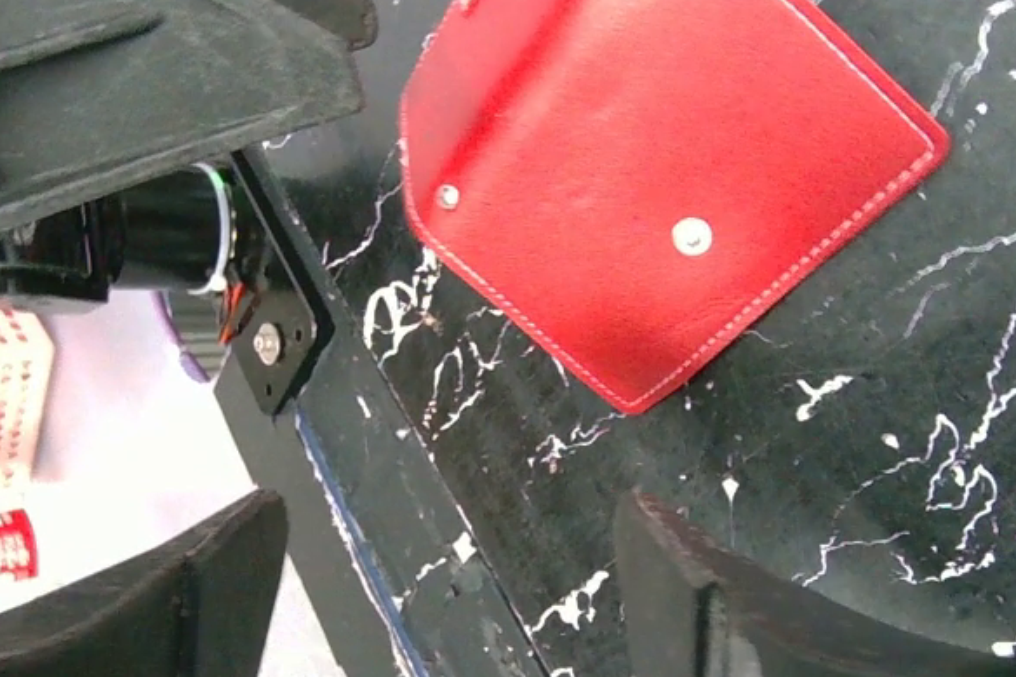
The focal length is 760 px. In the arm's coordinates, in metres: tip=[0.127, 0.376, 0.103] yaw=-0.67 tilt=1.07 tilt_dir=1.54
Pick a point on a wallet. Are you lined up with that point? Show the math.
Wallet: pixel (661, 138)
Going straight down, the gripper lands at: (691, 459)
Gap right in the image ≈ 0.008 m (measured in the arm's xy plane; from this camera angle, the point appears left of the landing spot)
Gap up in the image ≈ 0.080 m
Image right, in the arm's axes = (cos(yaw), sin(yaw)) = (cos(-0.67), sin(-0.67)) = (0.784, -0.621)
Image up, in the arm's axes = (-sin(yaw), cos(yaw)) = (0.621, 0.784)
Move = gap right × image right + gap up × image up = 0.008 × (0.784, -0.621) + 0.080 × (0.621, 0.784) = (0.056, 0.058) m
Goal = tip + move = (0.127, 0.376) + (0.056, 0.058) = (0.183, 0.434) m
Length of the move = √(0.056² + 0.058²) = 0.081 m
Lined up (within 0.02 m)? 0.081 ≥ 0.02, so no
